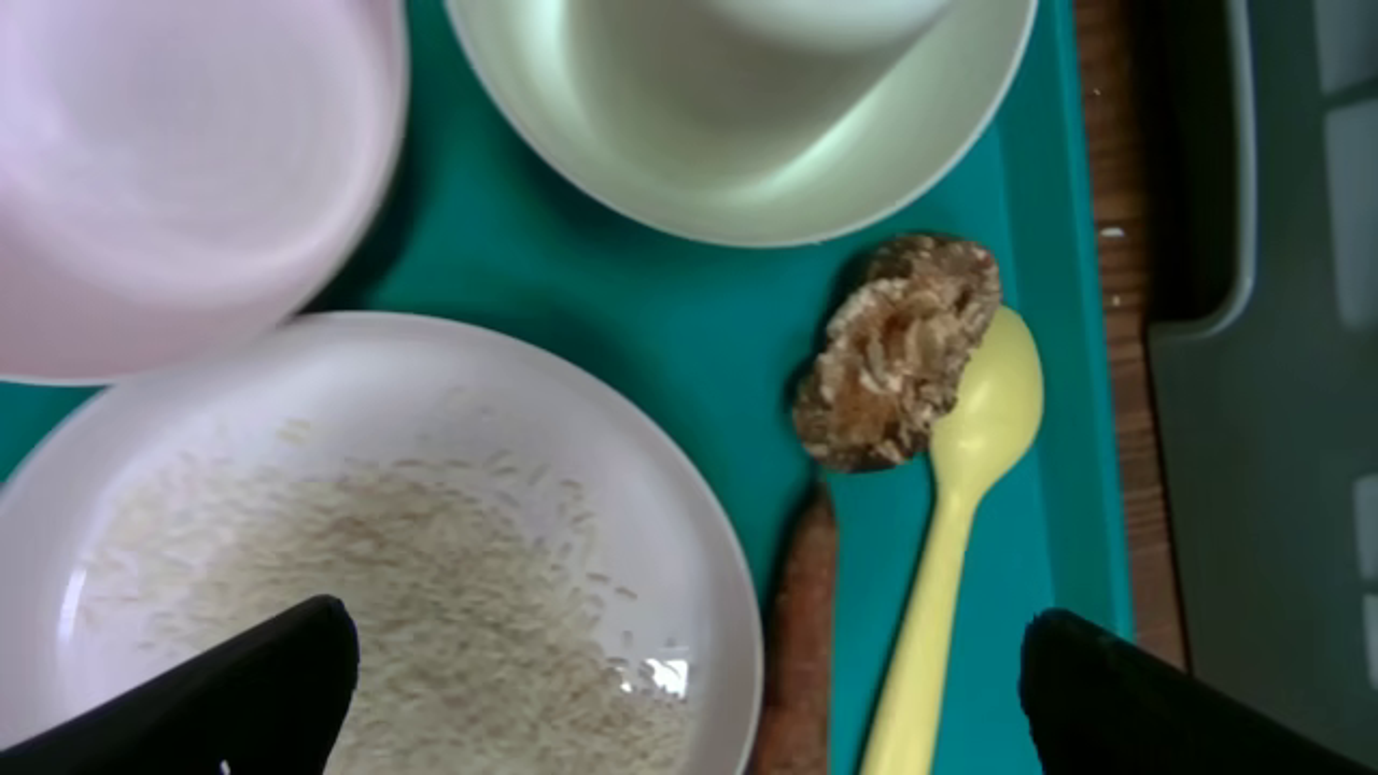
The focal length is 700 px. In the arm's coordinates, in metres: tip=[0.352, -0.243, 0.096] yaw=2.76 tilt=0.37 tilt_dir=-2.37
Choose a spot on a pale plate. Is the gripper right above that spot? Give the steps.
Pale plate: at (367, 386)
Where the gripper would land: (632, 480)
Gap right in the picture ~ -0.065 m
Gap up in the picture ~ 0.025 m
Picture right, in the arm's axes = (cos(yaw), sin(yaw)) = (cos(2.76), sin(2.76)) = (-0.928, 0.372)
Picture up, in the arm's axes = (-sin(yaw), cos(yaw)) = (-0.372, -0.928)
Move = gap right * picture right + gap up * picture up = -0.065 * (-0.928, 0.372) + 0.025 * (-0.372, -0.928) = (0.051, -0.047) m
New position = tip + move = (0.352, -0.243) + (0.051, -0.047) = (0.403, -0.290) m
Length of the move = sqrt(0.051**2 + (-0.047)**2) = 0.069 m
Lined up (within 0.02 m)? 0.069 >= 0.02, so no
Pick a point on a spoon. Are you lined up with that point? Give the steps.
Spoon: at (982, 433)
Where the gripper would land: (632, 480)
Gap right in the picture ~ 0.097 m
Gap up in the picture ~ 0.011 m
Picture right, in the arm's axes = (cos(yaw), sin(yaw)) = (cos(2.76), sin(2.76)) = (-0.928, 0.372)
Picture up, in the arm's axes = (-sin(yaw), cos(yaw)) = (-0.372, -0.928)
Move = gap right * picture right + gap up * picture up = 0.097 * (-0.928, 0.372) + 0.011 * (-0.372, -0.928) = (-0.094, 0.026) m
New position = tip + move = (0.352, -0.243) + (-0.094, 0.026) = (0.258, -0.217) m
Length of the move = sqrt((-0.094)**2 + 0.026**2) = 0.098 m
Lined up (within 0.02 m)? 0.098 >= 0.02, so no
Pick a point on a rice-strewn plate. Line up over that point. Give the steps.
Rice-strewn plate: at (390, 463)
Where the gripper would land: (632, 480)
Gap right in the picture ~ -0.062 m
Gap up in the picture ~ 0.003 m
Picture right, in the arm's axes = (cos(yaw), sin(yaw)) = (cos(2.76), sin(2.76)) = (-0.928, 0.372)
Picture up, in the arm's axes = (-sin(yaw), cos(yaw)) = (-0.372, -0.928)
Move = gap right * picture right + gap up * picture up = -0.062 * (-0.928, 0.372) + 0.003 * (-0.372, -0.928) = (0.056, -0.026) m
New position = tip + move = (0.352, -0.243) + (0.056, -0.026) = (0.408, -0.269) m
Length of the move = sqrt(0.056**2 + (-0.026)**2) = 0.062 m
Lined up before the move (within 0.02 m)? 0.062 >= 0.02, so no
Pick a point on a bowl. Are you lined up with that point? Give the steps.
Bowl: at (672, 65)
Where the gripper would land: (632, 480)
Gap right in the picture ~ 0.001 m
Gap up in the picture ~ 0.083 m
Picture right, in the arm's axes = (cos(yaw), sin(yaw)) = (cos(2.76), sin(2.76)) = (-0.928, 0.372)
Picture up, in the arm's axes = (-sin(yaw), cos(yaw)) = (-0.372, -0.928)
Move = gap right * picture right + gap up * picture up = 0.001 * (-0.928, 0.372) + 0.083 * (-0.372, -0.928) = (-0.032, -0.077) m
New position = tip + move = (0.352, -0.243) + (-0.032, -0.077) = (0.320, -0.320) m
Length of the move = sqrt((-0.032)**2 + (-0.077)**2) = 0.083 m
Lined up (within 0.02 m)? 0.083 >= 0.02, so no
